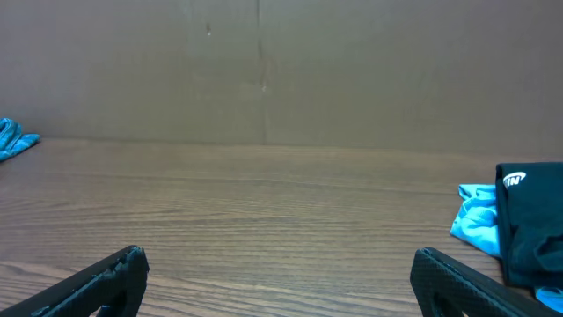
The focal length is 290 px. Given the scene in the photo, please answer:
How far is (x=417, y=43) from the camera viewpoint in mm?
516

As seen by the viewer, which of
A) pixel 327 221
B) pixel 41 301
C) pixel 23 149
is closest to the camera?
pixel 41 301

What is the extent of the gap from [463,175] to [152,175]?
568mm

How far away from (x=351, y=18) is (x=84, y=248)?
0.551 meters

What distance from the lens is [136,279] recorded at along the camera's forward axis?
8.9 cm

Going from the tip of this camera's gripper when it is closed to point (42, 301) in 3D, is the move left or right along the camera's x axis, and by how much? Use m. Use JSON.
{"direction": "left", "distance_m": 0.048}

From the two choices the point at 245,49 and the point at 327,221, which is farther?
the point at 245,49

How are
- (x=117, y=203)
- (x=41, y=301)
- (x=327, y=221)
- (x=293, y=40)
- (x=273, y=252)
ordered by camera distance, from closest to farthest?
(x=41, y=301) → (x=273, y=252) → (x=327, y=221) → (x=117, y=203) → (x=293, y=40)

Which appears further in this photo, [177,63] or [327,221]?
[177,63]

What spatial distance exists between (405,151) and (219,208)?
1.323 feet

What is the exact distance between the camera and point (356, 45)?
0.532m

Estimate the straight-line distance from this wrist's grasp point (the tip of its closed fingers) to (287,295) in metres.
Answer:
0.228

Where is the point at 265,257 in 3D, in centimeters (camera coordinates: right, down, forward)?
(-1.7, 12.0, 34.3)

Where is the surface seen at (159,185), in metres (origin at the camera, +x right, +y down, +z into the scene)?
(-0.210, 0.049, 0.502)

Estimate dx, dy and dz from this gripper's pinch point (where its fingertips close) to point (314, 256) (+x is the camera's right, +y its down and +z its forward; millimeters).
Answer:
(43, 84, 248)

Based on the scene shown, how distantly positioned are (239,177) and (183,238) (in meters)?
0.169

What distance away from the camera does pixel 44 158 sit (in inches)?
24.32

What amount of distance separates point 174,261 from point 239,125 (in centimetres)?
35.5

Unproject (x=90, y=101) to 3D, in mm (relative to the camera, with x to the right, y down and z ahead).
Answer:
(-442, -130, 663)

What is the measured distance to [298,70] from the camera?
0.567m

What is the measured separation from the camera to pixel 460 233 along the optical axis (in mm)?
364

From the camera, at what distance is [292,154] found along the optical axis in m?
0.599

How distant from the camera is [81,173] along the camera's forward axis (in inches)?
21.68

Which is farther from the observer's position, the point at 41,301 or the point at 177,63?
the point at 177,63

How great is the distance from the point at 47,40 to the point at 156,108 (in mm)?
266

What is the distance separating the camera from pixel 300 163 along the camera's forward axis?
1.856 ft

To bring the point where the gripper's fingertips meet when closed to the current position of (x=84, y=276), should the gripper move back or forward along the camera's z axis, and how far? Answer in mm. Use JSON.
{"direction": "back", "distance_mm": 26}
